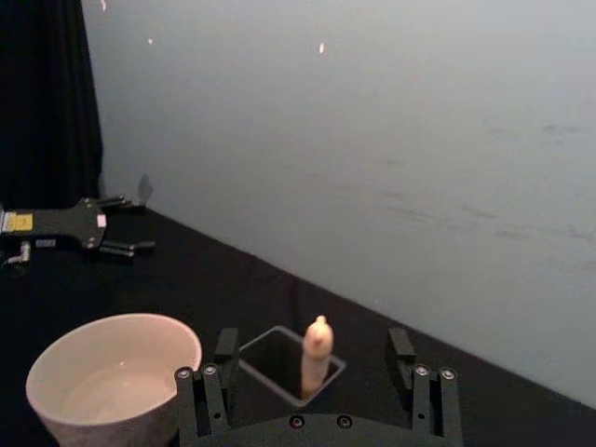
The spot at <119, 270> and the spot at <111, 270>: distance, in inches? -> ~0.5 inches.
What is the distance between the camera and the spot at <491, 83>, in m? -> ~0.397 meters.
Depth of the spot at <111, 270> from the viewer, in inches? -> ~23.1 inches.
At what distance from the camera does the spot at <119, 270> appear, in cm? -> ~58.9 centimeters.
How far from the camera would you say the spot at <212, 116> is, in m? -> ~0.681 meters.
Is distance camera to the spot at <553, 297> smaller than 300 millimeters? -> Nope.
